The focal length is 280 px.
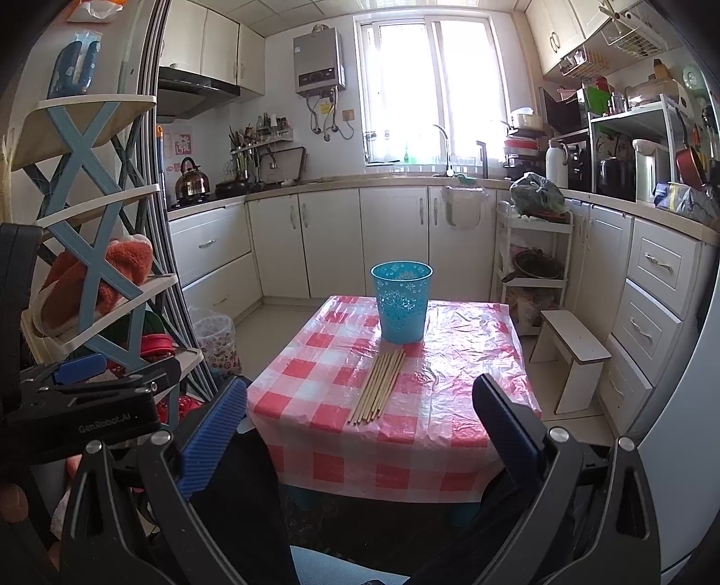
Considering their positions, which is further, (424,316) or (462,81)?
(462,81)

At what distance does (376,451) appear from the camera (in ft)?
1.237

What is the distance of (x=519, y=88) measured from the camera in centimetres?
128.8

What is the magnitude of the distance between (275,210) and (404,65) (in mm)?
1485

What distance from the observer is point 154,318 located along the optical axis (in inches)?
17.03

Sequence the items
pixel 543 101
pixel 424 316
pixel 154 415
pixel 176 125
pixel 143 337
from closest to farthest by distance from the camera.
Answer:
pixel 154 415, pixel 143 337, pixel 424 316, pixel 543 101, pixel 176 125

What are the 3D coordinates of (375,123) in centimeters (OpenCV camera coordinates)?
(11.3, -130.2, 173.3)

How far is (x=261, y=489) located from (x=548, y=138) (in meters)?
2.088

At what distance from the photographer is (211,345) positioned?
1.040m

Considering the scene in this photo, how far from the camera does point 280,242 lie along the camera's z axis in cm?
165.5

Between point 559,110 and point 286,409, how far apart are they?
2.049 meters

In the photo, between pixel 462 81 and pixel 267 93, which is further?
pixel 267 93

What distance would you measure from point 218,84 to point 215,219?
896 millimetres

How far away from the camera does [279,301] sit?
1.850 m

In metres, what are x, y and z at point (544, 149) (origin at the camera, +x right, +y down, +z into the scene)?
(1.151, -0.945, 1.246)

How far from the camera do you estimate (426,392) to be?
45.8 cm

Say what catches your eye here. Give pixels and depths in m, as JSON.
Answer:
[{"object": "chopsticks", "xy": [377, 388], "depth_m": 0.481}, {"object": "table", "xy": [450, 396], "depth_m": 0.440}, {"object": "cup", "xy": [402, 303], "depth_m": 0.560}, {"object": "small white stool", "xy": [574, 356], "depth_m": 0.721}, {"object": "white cart", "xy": [533, 252], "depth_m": 1.214}]

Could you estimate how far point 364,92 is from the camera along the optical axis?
1618mm
